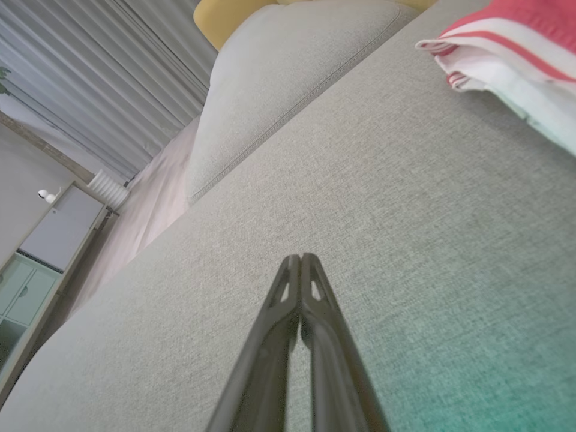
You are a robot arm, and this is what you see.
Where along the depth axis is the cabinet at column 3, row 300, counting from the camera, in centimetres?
That's 176 cm.
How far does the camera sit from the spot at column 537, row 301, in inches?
Close to 4 in.
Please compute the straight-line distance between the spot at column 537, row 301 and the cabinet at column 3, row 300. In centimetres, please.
Best guess: 252 cm.
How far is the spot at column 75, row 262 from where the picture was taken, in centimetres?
Around 231 cm.
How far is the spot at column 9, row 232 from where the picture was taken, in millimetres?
Estimated at 2307 mm.
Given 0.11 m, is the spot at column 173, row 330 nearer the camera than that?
no
